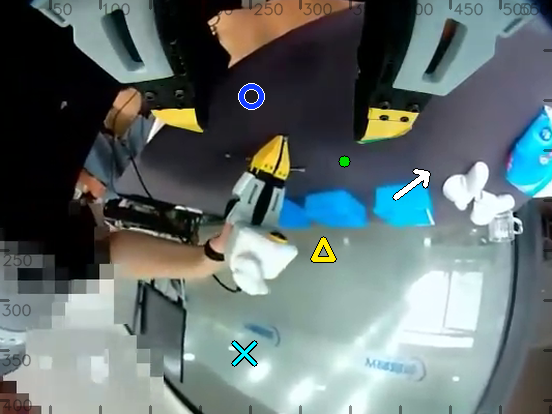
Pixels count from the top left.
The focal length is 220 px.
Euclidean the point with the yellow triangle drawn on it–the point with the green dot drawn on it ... 22.5 inches.
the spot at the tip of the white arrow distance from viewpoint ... 12.7 inches.
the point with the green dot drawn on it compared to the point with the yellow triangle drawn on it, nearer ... The point with the green dot drawn on it.
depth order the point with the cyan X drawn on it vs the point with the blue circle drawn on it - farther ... The point with the cyan X drawn on it.
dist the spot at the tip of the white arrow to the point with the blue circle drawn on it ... 12.6 inches.
